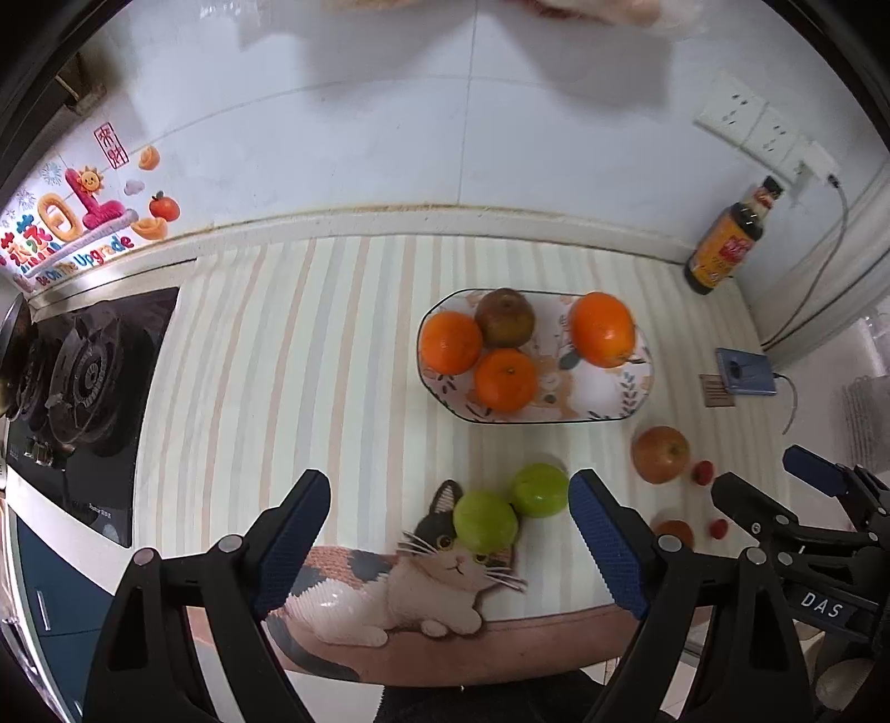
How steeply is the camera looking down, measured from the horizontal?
Approximately 66 deg.

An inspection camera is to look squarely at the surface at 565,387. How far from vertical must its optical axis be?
Approximately 3 deg.

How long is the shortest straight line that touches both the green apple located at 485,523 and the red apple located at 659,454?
Approximately 151 millimeters.

